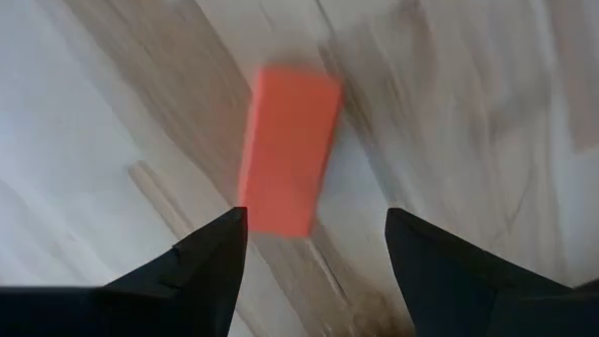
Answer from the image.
<question>What's the z-distance of the orange-red block @ (286, 148) from the camera (centimeters)? Number only.</question>
<answer>12.4</answer>
<question>What is the distance between the spot at pixel (442, 100) and the orange-red block @ (286, 148), measured point to point (centimeters)? Number only.</question>
<answer>7.7</answer>
<question>What's the z-distance of the spot at pixel (25, 107) from the camera (centimeters)? Number only.</question>
<answer>13.7</answer>
<question>Figure out whether the spot at pixel (552, 185) or the spot at pixel (465, 18) is nearer the camera.</question>
<answer>spot at pixel (465, 18)</answer>
